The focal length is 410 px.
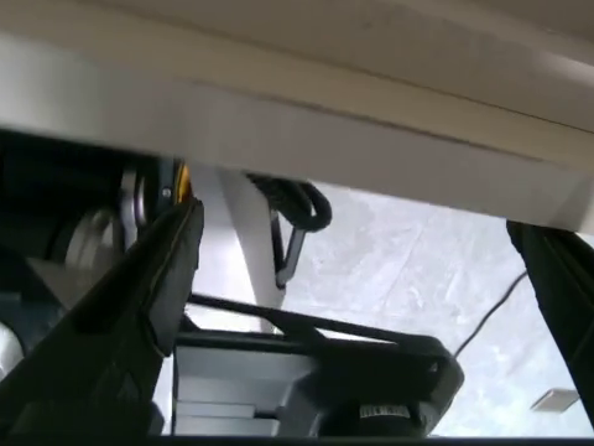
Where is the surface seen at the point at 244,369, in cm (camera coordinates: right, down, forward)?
(-3.9, 10.9, 30.3)

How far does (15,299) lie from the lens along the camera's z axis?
0.944 feet

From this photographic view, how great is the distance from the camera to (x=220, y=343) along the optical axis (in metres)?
0.292

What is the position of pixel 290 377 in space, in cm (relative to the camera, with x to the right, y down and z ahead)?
(-0.5, 11.8, 31.0)

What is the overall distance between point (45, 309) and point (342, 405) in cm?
22.5

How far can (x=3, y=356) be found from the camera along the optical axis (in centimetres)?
29.0

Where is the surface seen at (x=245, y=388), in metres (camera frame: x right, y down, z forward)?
(-0.039, 0.127, 0.313)

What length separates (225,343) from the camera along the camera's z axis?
0.292 metres

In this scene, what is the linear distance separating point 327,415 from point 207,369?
0.099 metres

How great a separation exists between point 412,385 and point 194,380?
6.55 inches

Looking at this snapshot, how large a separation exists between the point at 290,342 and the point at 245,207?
0.782ft

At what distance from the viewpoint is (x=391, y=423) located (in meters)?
0.301

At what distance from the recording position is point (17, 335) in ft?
0.966

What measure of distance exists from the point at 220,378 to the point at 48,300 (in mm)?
132

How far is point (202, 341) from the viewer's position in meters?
0.290

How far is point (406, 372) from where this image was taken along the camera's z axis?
306mm

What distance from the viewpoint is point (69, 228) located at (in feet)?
1.221
